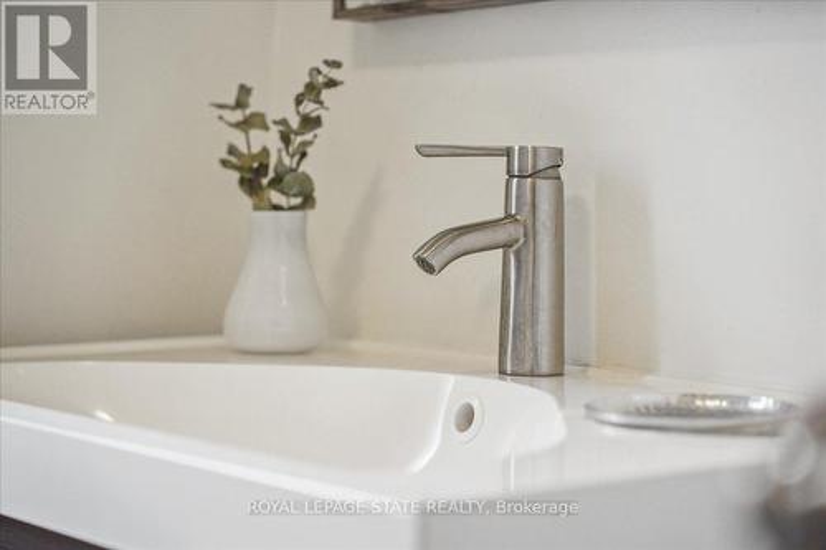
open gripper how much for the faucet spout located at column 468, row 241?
0.02 m

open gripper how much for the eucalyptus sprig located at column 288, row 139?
0.10 m

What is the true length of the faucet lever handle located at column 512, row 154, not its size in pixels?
0.11 m

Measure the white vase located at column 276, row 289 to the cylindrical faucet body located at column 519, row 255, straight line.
0.30 m

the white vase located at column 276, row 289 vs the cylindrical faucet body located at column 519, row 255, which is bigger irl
the cylindrical faucet body

